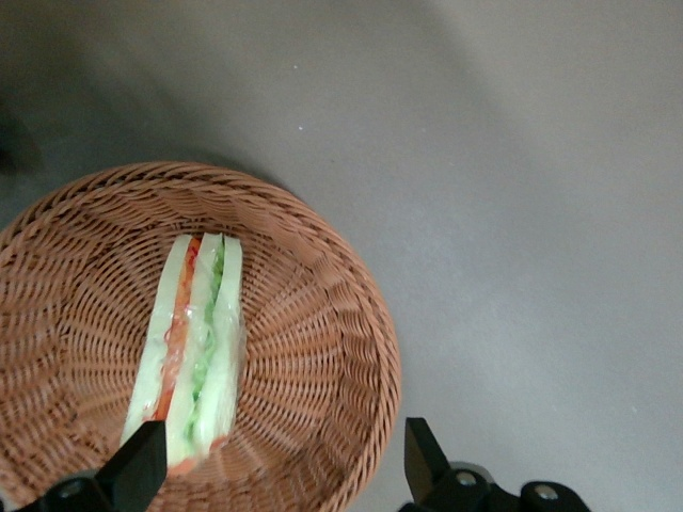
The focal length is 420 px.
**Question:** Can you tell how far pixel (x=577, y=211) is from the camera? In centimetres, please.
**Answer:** 32.4

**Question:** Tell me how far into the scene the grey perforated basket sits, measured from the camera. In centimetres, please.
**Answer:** Not in frame

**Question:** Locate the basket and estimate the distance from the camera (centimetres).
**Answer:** (x=311, y=353), 31.6 centimeters

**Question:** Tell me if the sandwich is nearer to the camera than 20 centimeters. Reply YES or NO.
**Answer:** NO

